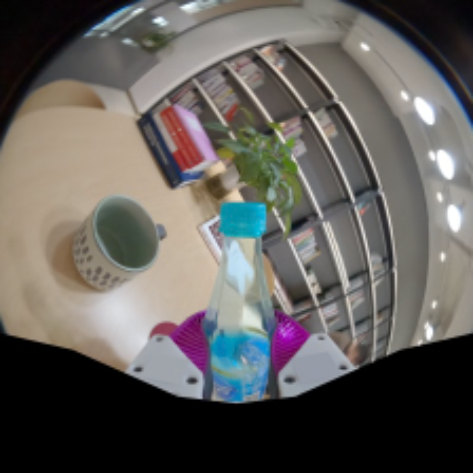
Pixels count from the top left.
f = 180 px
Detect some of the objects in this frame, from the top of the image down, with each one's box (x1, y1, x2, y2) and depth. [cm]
1. bookshelf: [167, 40, 397, 361]; 213.6 cm
2. red book: [171, 82, 194, 101]; 163.4 cm
3. purple book: [173, 103, 220, 171]; 45.3 cm
4. red book: [224, 103, 239, 122]; 171.9 cm
5. red book: [160, 106, 205, 169]; 43.9 cm
6. green potted plant: [205, 108, 302, 239]; 53.2 cm
7. red book: [160, 108, 194, 171]; 42.0 cm
8. red book: [154, 112, 188, 173]; 43.7 cm
9. dark blue book: [137, 116, 203, 188]; 43.7 cm
10. spotted ceramic mug: [72, 194, 165, 291]; 24.6 cm
11. red book: [291, 228, 313, 245]; 198.2 cm
12. red round object: [150, 321, 177, 338]; 26.1 cm

